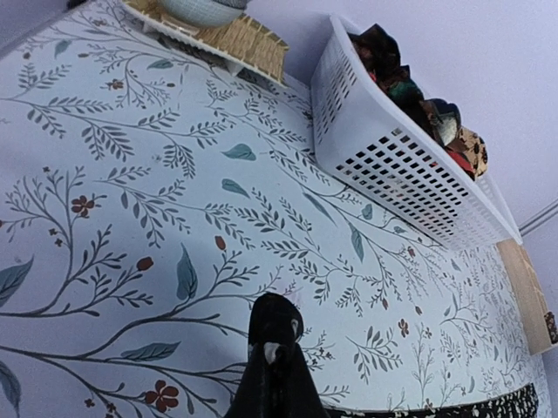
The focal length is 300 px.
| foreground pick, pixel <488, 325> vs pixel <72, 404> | Pixel <72, 404> |
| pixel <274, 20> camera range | 36 centimetres |
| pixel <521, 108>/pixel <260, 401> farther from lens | Pixel <521, 108> |
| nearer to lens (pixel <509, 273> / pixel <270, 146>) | Pixel <270, 146> |
